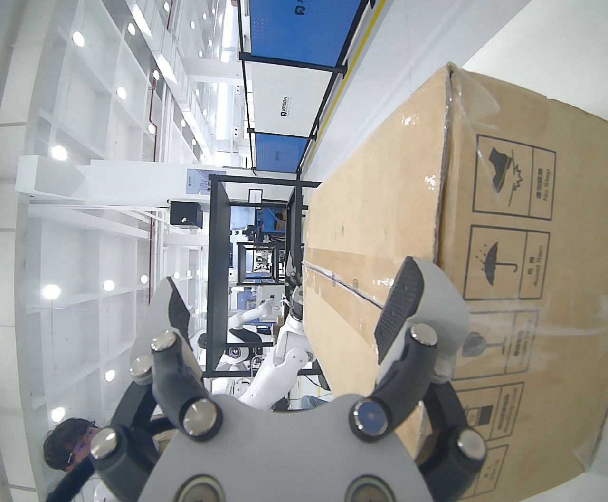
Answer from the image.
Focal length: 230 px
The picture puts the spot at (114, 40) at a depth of 329 cm.
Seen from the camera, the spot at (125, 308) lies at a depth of 411 cm.
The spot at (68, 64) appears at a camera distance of 272 cm.
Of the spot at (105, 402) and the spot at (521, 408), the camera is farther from the spot at (105, 402).
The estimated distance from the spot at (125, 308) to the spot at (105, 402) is 149 cm.
